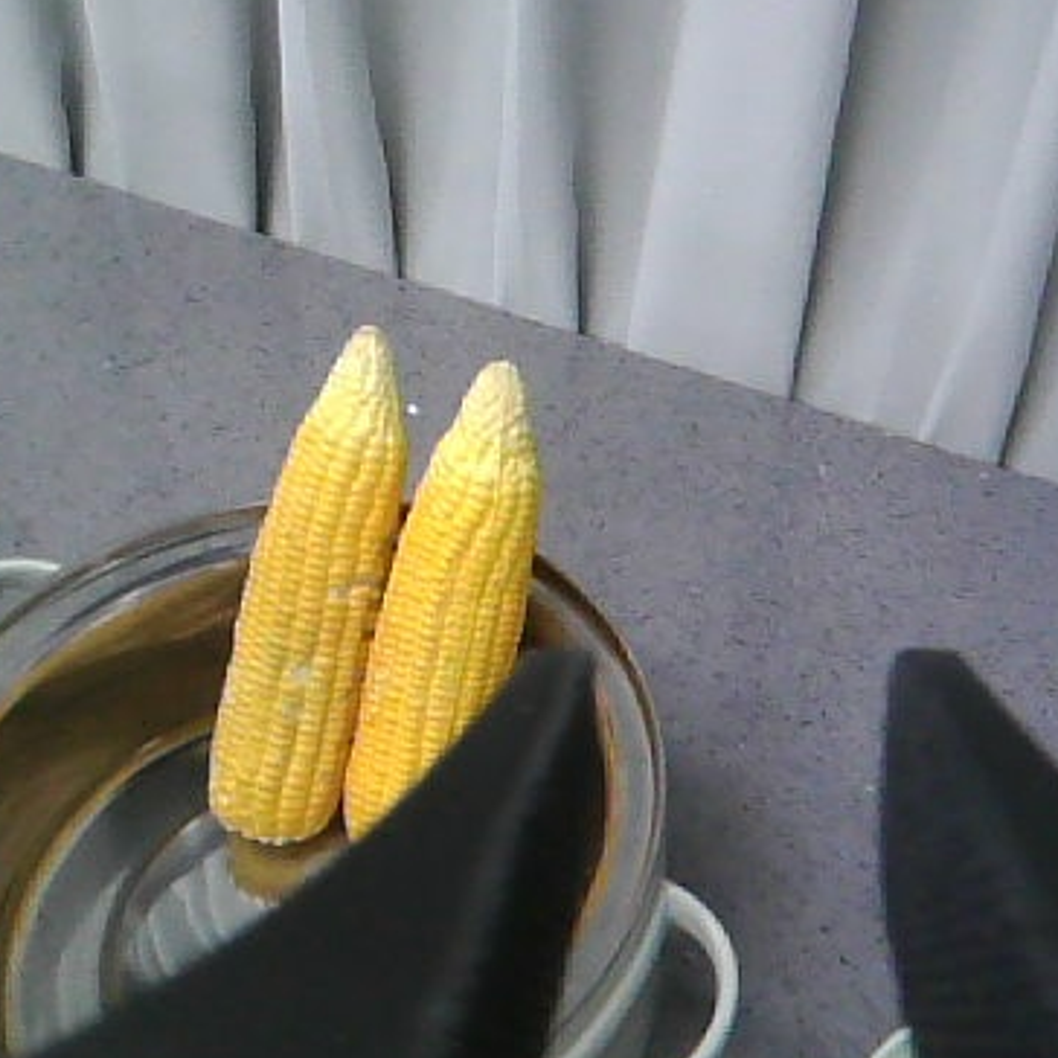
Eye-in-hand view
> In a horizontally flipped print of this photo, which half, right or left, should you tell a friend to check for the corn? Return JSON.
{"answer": "right"}
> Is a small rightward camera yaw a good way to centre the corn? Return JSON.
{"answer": "no"}
